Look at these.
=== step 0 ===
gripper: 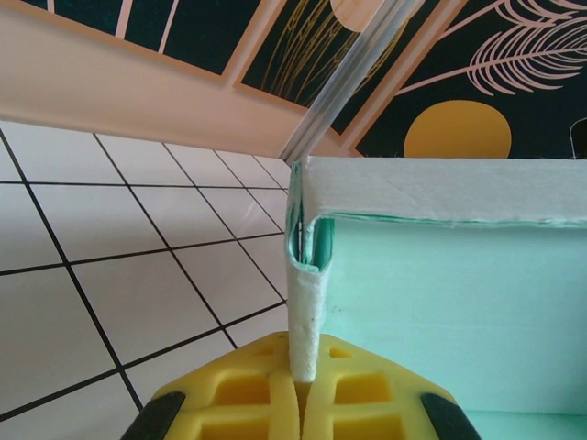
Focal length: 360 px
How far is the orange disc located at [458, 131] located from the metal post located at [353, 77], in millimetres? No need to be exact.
~232 millimetres.

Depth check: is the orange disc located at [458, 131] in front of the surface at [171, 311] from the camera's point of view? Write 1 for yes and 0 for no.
0

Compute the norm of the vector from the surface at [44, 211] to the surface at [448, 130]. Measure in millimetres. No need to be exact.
~618 millimetres.

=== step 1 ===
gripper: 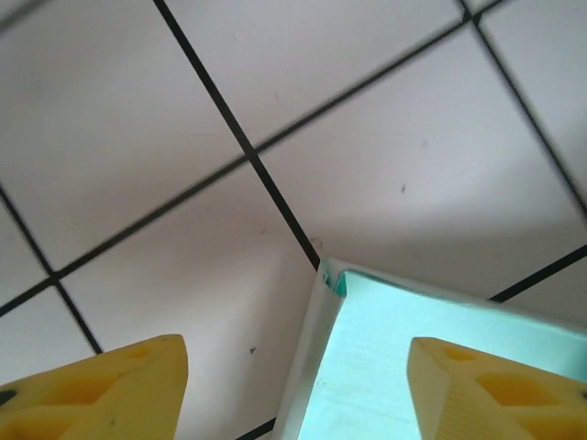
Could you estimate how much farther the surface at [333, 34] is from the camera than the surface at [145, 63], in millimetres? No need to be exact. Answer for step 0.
~183 millimetres.

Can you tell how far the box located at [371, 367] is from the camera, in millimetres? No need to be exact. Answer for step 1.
~147 millimetres.

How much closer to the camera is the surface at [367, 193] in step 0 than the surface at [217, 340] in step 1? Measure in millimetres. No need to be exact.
84 millimetres.

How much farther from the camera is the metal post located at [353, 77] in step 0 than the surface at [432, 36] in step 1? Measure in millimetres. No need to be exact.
588 millimetres.

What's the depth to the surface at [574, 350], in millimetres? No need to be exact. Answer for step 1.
~141 millimetres.

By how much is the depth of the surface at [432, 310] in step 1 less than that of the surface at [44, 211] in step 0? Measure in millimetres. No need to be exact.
174 millimetres.

